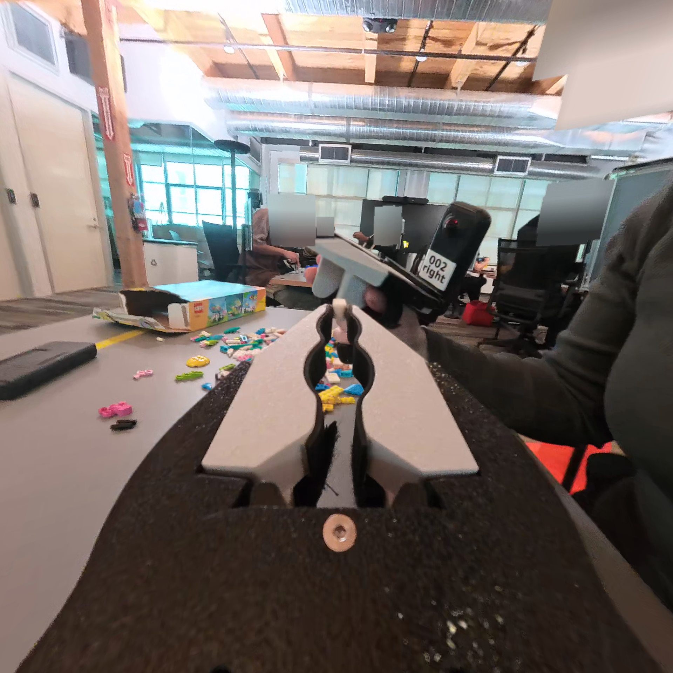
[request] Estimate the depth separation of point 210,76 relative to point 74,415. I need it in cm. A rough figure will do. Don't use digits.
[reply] Four hundred six centimetres.
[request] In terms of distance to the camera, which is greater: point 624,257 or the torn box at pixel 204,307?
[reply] The torn box at pixel 204,307.
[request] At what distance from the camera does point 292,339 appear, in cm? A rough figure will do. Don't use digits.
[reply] Eleven centimetres.
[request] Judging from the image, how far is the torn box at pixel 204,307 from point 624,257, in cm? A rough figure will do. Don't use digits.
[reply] Sixty-two centimetres.
